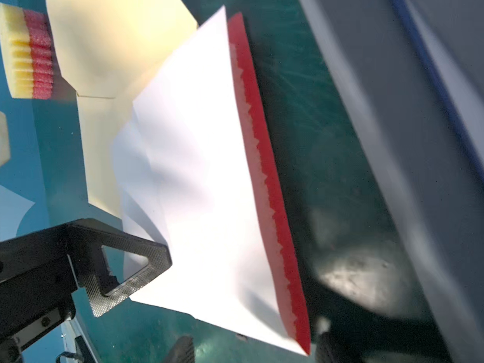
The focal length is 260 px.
1. Sideways, where's the paper @ (178, 147) compared to the fingertips (inches)?
Left 1.5 inches
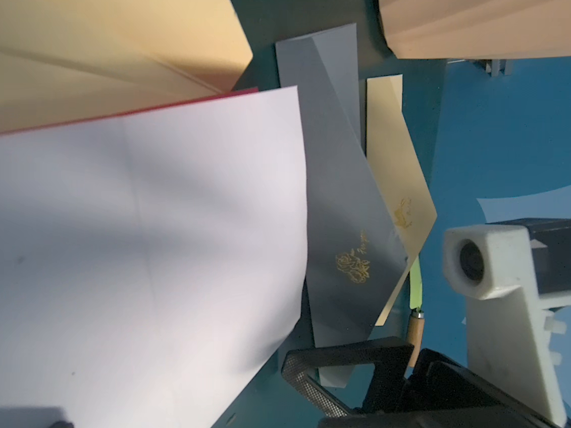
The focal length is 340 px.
2. Sideways, where's the grey envelope compared to the fingertips (inches)?
Right 2.6 inches
